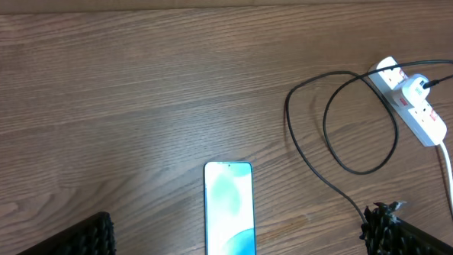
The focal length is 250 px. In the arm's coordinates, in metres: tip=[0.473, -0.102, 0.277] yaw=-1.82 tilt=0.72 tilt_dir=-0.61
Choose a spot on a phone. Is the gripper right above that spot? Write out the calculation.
Phone: at (228, 175)
Spot straight below the gripper: (173, 198)
Offset right in the image ~ 0.079 m
Offset up in the image ~ 0.035 m
Image right, in the arm's axes = (cos(yaw), sin(yaw)) = (cos(-1.82), sin(-1.82)) = (-0.247, -0.969)
Image up, in the arm's axes = (-sin(yaw), cos(yaw)) = (0.969, -0.247)
Move = offset right * image right + offset up * image up = 0.079 * (-0.247, -0.969) + 0.035 * (0.969, -0.247) = (0.014, -0.085) m
Goal = tip + move = (0.473, -0.102) + (0.014, -0.085) = (0.487, -0.187) m
Length of the move = sqrt(0.014**2 + (-0.085)**2) = 0.086 m
Lined up (within 0.02 m)? 0.086 >= 0.02, so no
